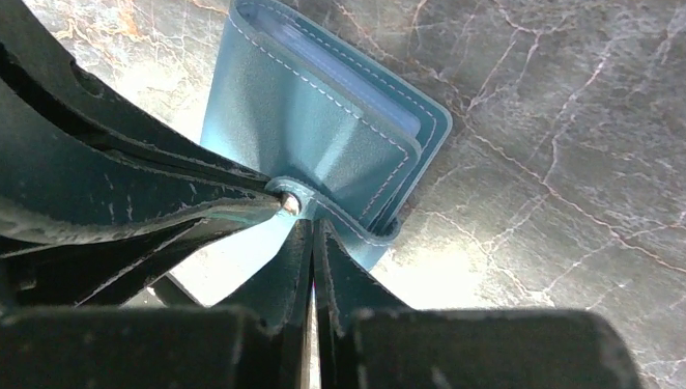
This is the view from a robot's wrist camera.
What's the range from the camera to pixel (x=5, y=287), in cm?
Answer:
Around 7.5 centimeters
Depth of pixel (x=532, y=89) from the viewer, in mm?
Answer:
Around 114 millimeters
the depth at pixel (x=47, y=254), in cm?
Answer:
Around 9.7 centimeters
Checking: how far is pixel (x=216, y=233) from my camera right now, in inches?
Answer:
Around 5.5 inches
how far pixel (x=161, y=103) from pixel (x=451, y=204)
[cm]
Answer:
Around 13.6 centimeters
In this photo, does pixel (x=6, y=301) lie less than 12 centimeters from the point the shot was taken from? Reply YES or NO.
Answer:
YES
